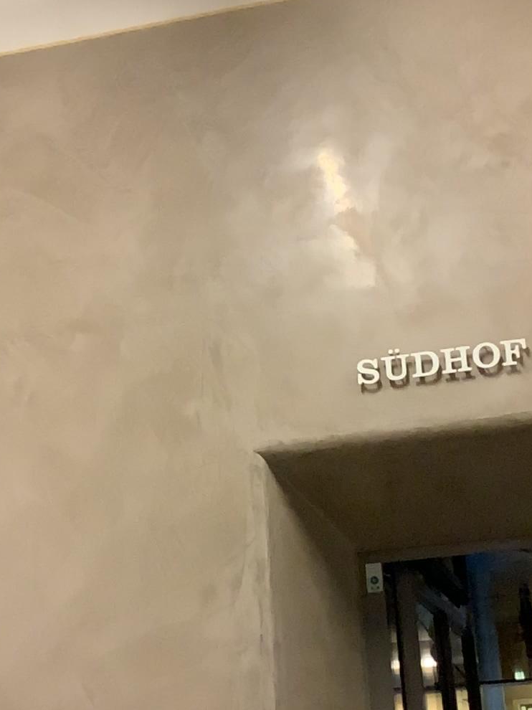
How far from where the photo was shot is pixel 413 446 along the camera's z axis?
3.08 metres

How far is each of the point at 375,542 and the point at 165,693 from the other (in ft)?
2.81

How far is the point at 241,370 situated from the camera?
3264mm

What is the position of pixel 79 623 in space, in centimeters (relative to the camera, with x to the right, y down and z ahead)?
(-51, 73, 311)

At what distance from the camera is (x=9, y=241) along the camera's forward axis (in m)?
3.61

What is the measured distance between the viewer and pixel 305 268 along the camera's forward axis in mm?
3330

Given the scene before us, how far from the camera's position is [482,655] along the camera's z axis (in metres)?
4.80

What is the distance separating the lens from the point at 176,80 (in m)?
3.69

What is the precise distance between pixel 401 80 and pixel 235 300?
2.77ft

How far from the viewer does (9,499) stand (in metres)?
3.29

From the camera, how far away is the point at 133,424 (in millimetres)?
3283

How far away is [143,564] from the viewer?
3.12 m

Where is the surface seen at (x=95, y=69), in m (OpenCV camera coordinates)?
(-0.55, -0.93, 3.79)

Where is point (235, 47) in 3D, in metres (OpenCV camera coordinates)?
(-0.10, -0.97, 3.68)
